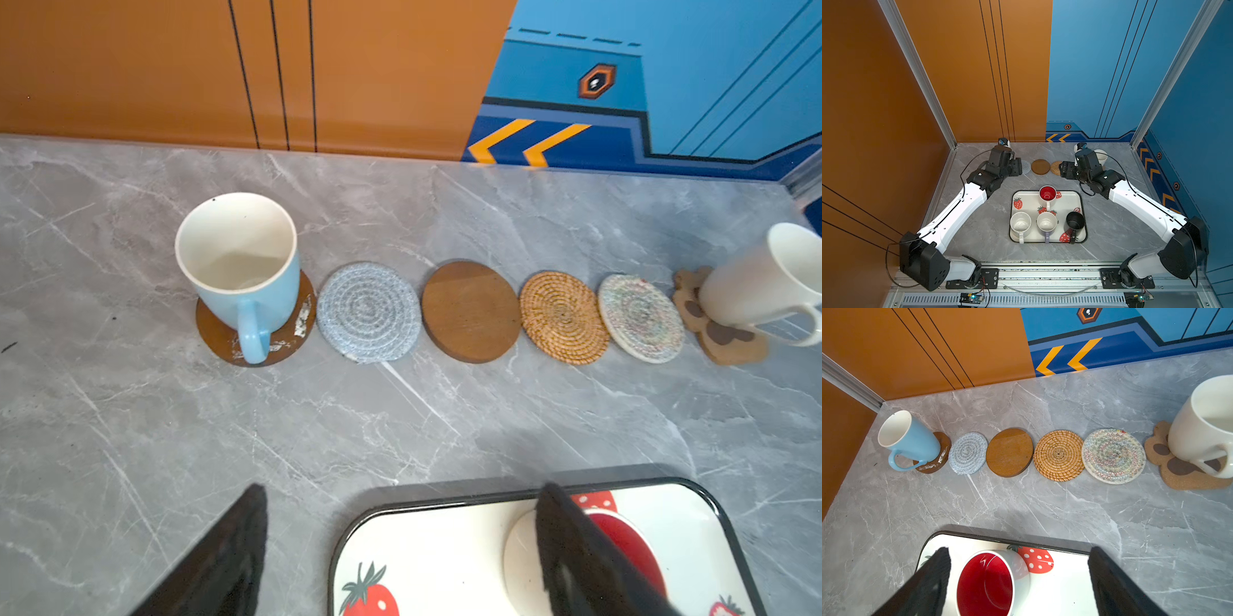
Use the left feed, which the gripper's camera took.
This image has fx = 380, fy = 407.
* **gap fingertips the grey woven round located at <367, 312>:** 29.8 centimeters
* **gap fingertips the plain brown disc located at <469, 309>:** 32.0 centimeters
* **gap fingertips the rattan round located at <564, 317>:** 38.0 centimeters
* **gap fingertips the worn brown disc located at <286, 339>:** 28.5 centimeters
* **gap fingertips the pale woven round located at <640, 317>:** 44.3 centimeters
